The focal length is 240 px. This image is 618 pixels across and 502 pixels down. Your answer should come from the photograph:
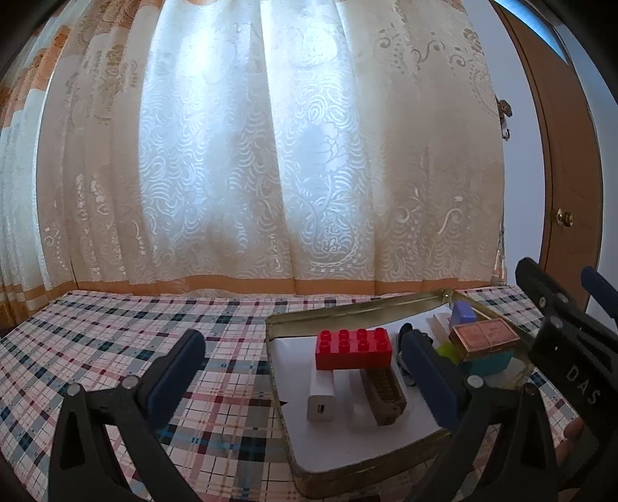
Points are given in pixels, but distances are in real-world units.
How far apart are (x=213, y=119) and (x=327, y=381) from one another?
0.439 m

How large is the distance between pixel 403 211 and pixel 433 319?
196mm

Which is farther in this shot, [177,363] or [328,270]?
[328,270]

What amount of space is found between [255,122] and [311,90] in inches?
4.19

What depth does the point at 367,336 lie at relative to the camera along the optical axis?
0.194 m

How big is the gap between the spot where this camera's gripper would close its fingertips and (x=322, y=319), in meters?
0.158

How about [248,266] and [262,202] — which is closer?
[262,202]

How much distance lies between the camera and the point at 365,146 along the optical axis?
342 mm

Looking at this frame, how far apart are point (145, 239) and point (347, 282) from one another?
39.9cm

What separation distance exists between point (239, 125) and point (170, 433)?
415 millimetres

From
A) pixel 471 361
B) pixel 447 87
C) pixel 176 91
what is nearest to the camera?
pixel 471 361

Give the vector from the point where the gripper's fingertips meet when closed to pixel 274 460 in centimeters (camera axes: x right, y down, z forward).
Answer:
(-2.2, 11.9, 0.6)

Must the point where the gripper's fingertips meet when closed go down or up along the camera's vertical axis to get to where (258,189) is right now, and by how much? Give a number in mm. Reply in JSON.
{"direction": "up", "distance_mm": 154}

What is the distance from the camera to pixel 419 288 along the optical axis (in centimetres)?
43.2

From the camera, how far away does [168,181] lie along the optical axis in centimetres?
36.2

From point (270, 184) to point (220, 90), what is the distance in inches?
8.36

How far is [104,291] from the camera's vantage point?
0.424 meters

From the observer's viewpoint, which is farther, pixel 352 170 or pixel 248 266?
pixel 248 266

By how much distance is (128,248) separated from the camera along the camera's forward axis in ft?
1.292

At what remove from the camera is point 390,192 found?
378 millimetres

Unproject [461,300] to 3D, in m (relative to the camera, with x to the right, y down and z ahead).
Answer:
(0.241, 0.054, 0.297)

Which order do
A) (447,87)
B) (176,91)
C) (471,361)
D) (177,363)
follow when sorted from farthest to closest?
(176,91)
(447,87)
(471,361)
(177,363)

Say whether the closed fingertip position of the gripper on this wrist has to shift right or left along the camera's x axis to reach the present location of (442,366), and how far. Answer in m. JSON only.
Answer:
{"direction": "right", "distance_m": 0.053}

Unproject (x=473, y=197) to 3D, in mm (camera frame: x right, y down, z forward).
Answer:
(332, -129, 358)

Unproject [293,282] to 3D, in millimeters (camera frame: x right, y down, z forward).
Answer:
(-16, 32, 433)

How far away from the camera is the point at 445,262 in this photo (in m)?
0.408

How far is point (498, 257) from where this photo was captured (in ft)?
1.465
